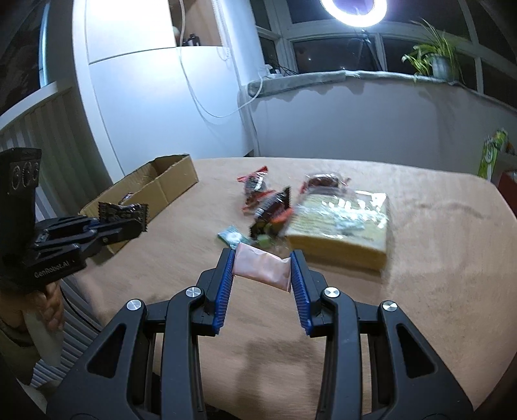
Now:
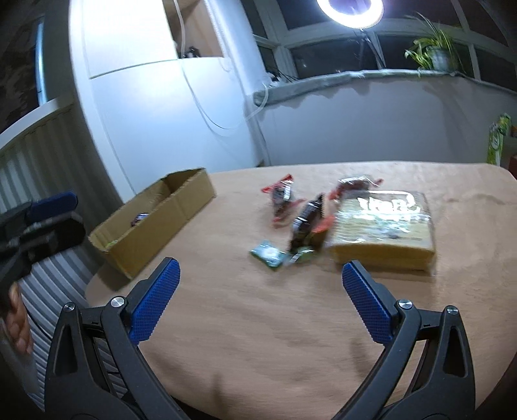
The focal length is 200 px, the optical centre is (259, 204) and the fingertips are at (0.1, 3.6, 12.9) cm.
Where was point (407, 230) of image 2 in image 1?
[361, 229]
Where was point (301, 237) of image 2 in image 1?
[262, 225]
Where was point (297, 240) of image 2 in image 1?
[258, 228]
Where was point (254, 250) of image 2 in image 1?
[220, 233]
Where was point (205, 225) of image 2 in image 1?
[182, 208]
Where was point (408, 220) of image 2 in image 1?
[365, 220]
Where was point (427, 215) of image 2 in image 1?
[385, 218]
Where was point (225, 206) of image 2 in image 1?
[203, 191]
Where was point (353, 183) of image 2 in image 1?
[321, 180]
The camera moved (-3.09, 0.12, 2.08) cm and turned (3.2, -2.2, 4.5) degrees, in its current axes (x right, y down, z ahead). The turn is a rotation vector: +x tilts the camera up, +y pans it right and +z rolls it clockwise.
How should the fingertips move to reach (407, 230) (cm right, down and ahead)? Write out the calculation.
Match in image 1: (361, 229)
Lens distortion: too large to triangulate
Estimated depth ~ 14.7 cm
Right of the camera ~ 13.7 cm
Down from the camera ~ 2.4 cm
Offset = (right, down, depth) - fingertips = (13.7, 2.4, 14.7) - (0.1, 3.6, 12.9) = (13.6, -1.2, 1.8) cm
If I closed now, would that point be between the fingertips? no
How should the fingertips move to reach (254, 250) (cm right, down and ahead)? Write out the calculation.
Match in image 1: (220, 233)
Lens distortion: small
Without the rotation = (220, 233) rotated by (-3.2, 2.2, -4.5) degrees = (230, 247)
Disparity in x = 230 - 254 = -24 px
Pixels from centre = 230 - 259 = -29 px
Depth = (focal length * move right - pixels from centre * move ahead) / disparity = (200 * (-3.09) - (-29) * 2.08) / (-24) = (-618 - (-60.32)) / (-24) = -557.68 / (-24) = 23.2 cm
Right of the camera = (x - centre x) * depth / focal length = (254 - 259) * 23.2 / 200 = -0.6 cm
Down from the camera = (y - centre y) * depth / focal length = (250 - 204) * 23.2 / 200 = 5.3 cm
Offset = (right, down, depth) - fingertips = (-0.6, 5.3, 23.2) - (0.1, 3.6, 12.9) = (-0.7, 1.7, 10.3) cm
If I closed now, would that point be between the fingertips? no
